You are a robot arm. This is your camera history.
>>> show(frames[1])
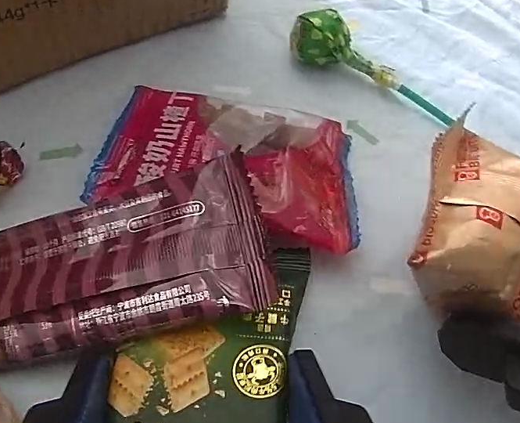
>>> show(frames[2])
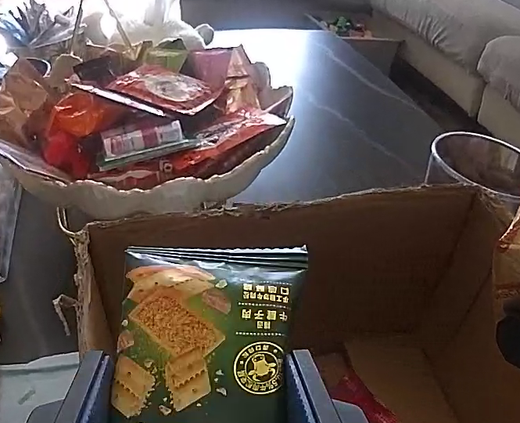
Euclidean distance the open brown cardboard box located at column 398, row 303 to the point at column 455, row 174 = 9.6 cm.
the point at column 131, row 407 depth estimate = 10.3 cm.
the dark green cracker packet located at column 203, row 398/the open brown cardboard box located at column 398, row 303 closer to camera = The dark green cracker packet.
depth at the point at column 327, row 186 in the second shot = 52.3 cm.
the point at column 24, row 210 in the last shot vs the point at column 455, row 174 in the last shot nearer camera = The point at column 455, row 174 in the last shot.
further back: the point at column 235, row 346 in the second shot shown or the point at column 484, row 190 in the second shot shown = The point at column 484, row 190 in the second shot shown.
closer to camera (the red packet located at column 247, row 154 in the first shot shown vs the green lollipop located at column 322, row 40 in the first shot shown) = The red packet.
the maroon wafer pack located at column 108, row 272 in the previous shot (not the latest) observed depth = 11.6 cm.
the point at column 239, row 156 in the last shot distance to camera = 38.4 cm.
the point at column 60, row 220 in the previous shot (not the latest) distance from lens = 12.8 cm.
